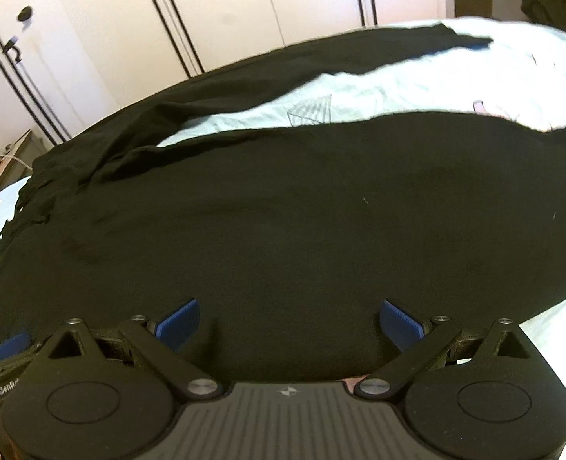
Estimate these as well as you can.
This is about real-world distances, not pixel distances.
dist the spot at pixel 197,272 to the spot at pixel 297,88?
Answer: 21.0 cm.
the spot at pixel 89,158 vs the spot at pixel 207,60, which is further away
Answer: The spot at pixel 207,60.
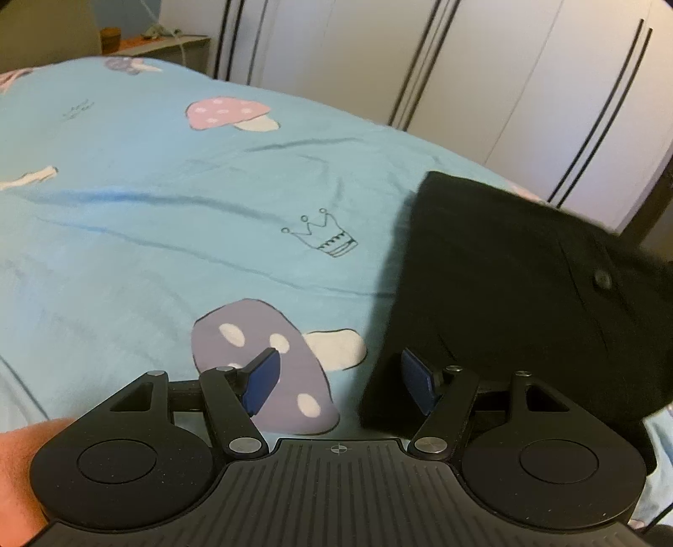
dist the spot at pixel 271,426 to the spot at pixel 470,343?
Answer: 12.3 cm.
the spot at pixel 597,214 vs the spot at pixel 271,426, which is further away
Answer: The spot at pixel 597,214.
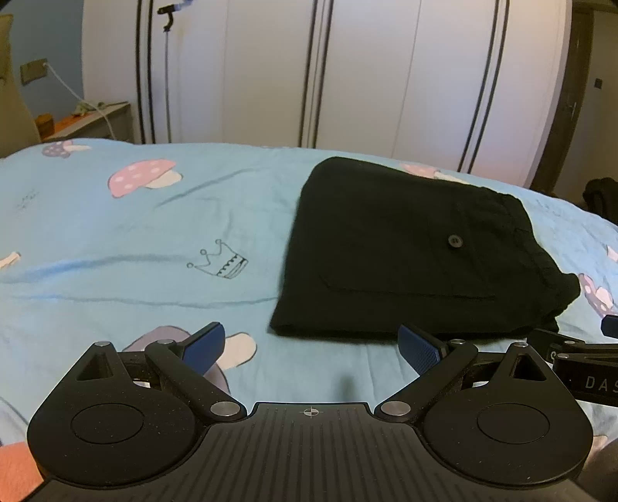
dist the spot at pixel 136,242 to the spot at pixel 280,274?
Answer: 18.4 cm.
the spot at pixel 136,242 vs the spot at pixel 224,69, which is further away
Answer: The spot at pixel 224,69.
